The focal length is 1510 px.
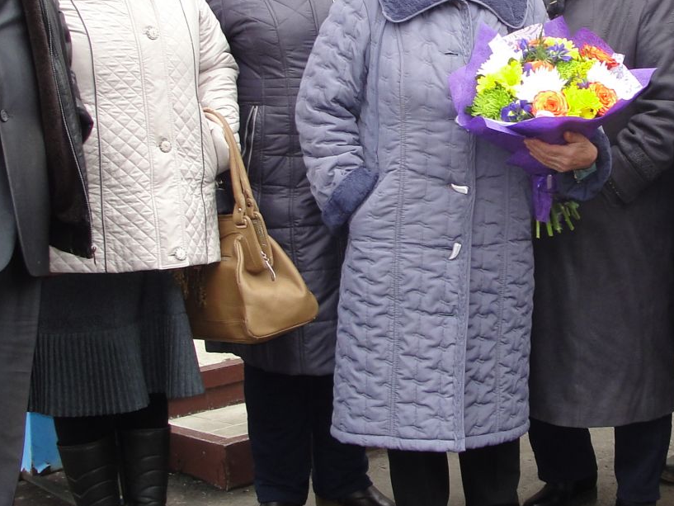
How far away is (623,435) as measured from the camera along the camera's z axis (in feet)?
14.7

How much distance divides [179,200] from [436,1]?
868 mm

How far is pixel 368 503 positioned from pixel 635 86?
1613 mm

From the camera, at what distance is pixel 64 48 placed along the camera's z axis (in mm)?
3706

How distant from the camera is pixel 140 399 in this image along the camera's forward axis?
4.06m

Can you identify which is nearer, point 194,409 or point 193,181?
point 193,181

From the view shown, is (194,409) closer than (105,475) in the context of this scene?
No

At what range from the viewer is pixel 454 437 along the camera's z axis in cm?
400

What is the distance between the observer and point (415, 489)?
13.7 ft

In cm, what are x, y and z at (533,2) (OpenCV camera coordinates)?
(55, -70, 418)

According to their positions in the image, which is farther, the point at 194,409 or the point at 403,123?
the point at 194,409

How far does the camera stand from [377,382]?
4046 mm

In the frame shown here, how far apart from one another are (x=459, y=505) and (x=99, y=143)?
67.6 inches

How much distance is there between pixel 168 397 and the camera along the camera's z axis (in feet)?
13.7

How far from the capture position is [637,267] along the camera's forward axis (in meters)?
4.33

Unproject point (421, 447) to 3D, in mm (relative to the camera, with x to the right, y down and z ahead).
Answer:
(221, 505, 3985)

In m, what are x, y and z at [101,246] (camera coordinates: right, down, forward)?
(-0.59, -0.02, 3.91)

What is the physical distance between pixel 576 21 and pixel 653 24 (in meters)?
0.23

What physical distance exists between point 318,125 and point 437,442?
90 cm

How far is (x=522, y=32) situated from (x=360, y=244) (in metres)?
0.71

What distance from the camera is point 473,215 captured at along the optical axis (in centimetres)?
405
